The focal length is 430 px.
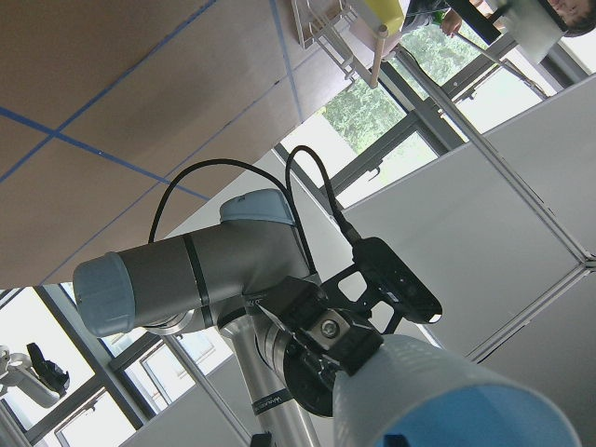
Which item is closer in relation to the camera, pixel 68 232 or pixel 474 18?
pixel 68 232

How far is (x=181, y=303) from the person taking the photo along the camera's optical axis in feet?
1.507

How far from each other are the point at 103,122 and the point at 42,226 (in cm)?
28.1

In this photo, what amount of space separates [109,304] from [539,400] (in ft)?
1.295

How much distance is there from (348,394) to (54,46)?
20.63 inches

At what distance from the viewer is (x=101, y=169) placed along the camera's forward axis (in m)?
0.806

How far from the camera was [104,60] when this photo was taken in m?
0.584

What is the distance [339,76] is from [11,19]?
0.978m

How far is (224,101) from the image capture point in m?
0.918

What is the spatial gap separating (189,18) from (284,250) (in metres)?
0.380

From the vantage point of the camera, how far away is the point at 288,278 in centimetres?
30.4

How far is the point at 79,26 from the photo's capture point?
1.668 ft

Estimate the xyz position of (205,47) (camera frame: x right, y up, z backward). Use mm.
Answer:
(-154, 294, -715)

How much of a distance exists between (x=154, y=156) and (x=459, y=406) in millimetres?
852

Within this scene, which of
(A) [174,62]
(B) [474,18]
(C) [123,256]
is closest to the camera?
(C) [123,256]

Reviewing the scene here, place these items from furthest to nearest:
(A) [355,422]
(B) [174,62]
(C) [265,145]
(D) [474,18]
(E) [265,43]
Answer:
(C) [265,145]
(D) [474,18]
(E) [265,43]
(B) [174,62]
(A) [355,422]

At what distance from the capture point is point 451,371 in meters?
0.162

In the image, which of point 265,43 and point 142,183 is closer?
point 265,43

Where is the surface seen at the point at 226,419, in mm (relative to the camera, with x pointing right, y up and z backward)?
(-229, -618, -1382)

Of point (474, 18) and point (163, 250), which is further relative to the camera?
point (474, 18)

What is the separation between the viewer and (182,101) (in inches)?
31.57

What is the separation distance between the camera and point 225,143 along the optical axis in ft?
3.675

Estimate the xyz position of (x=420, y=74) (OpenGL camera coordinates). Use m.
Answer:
(0.384, 0.476, -1.365)
